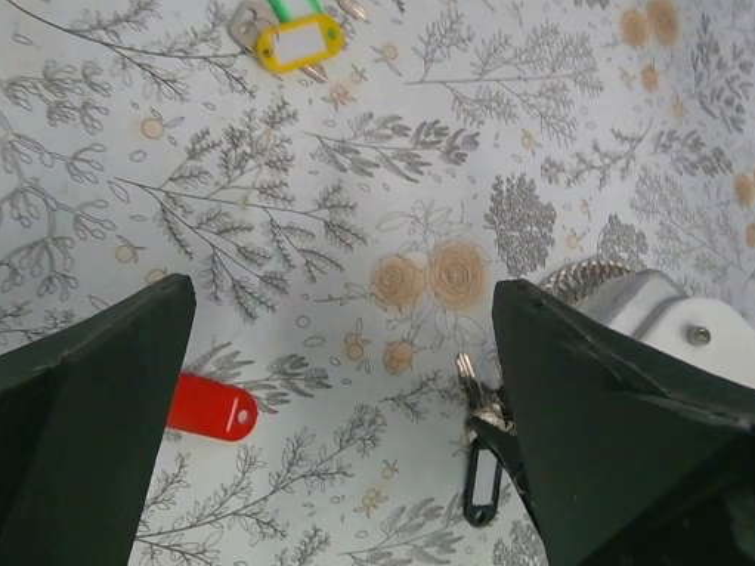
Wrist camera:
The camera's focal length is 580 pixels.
- Tell me how wide the yellow tag seen at column 294, row 45 is.
- ~2.2 centimetres
- Could you work out the distance between the red tag seen at column 212, row 410 and the yellow tag seen at column 294, row 45?
- ~17.1 centimetres
- Estimate the camera's range to the red tag seen at column 212, row 410.
- ~24.1 centimetres
